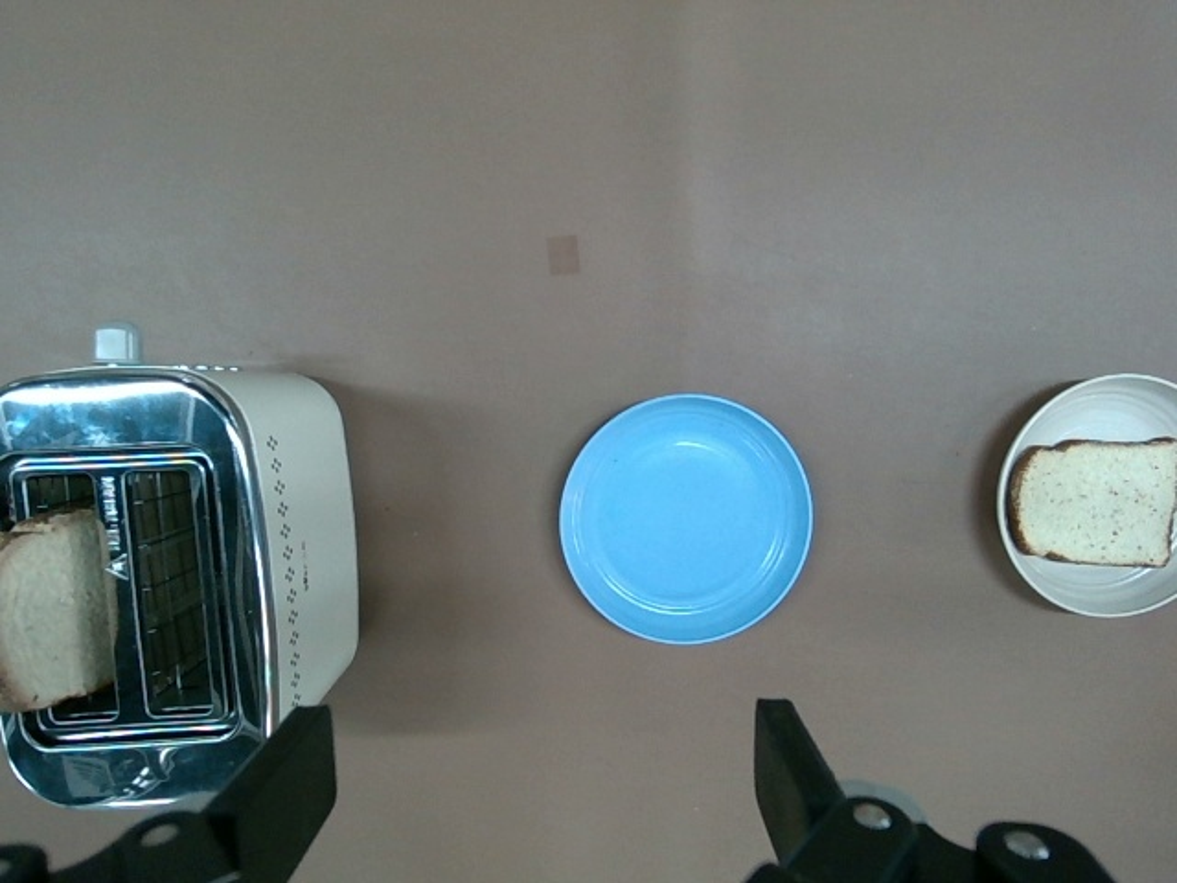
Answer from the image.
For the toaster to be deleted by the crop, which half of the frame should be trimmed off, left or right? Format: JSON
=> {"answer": "left"}
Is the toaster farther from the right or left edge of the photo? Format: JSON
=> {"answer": "right"}
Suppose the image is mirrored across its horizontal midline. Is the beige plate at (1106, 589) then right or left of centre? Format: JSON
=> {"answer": "right"}
